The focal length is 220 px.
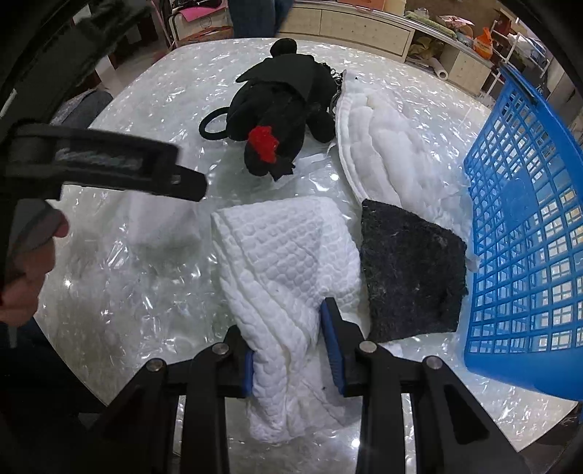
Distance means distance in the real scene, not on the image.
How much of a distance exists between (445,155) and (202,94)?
293mm

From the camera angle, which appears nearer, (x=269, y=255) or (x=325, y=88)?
(x=269, y=255)

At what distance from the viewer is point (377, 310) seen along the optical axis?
0.375ft

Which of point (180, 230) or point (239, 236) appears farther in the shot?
point (180, 230)

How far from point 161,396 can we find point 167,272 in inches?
4.30

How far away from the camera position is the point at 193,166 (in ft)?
0.569

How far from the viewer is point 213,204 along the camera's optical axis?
16.0 cm

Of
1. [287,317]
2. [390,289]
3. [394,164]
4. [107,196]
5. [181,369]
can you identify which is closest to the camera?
[181,369]

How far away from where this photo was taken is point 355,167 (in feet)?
0.496

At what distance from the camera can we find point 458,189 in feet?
0.551

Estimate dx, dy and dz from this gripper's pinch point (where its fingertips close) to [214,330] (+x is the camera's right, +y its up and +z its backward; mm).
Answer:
(-52, -17, -2)

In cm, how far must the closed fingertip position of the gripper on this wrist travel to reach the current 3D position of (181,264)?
8.6

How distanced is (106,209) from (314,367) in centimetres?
22.6

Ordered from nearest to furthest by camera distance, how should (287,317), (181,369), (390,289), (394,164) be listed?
1. (181,369)
2. (287,317)
3. (390,289)
4. (394,164)

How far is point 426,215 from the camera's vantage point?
0.454 ft

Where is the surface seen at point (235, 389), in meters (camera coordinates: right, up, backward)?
(-0.019, -0.047, -0.062)

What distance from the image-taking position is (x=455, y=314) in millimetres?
117

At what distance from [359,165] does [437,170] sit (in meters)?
0.099

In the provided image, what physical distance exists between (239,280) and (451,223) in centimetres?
17.3

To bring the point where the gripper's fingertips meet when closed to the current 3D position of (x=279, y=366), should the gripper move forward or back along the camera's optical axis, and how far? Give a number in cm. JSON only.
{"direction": "back", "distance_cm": 4.7}

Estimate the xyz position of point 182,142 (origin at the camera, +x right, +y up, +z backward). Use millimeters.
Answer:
(-111, 105, -185)

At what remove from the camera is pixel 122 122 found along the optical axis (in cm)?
20.8

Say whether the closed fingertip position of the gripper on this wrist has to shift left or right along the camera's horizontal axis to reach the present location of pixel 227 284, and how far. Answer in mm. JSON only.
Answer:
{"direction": "left", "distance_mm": 29}

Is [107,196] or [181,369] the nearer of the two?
[181,369]

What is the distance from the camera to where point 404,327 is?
4.46 inches

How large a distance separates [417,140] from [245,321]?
192 millimetres

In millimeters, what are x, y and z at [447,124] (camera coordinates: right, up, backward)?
(202, 161, -206)
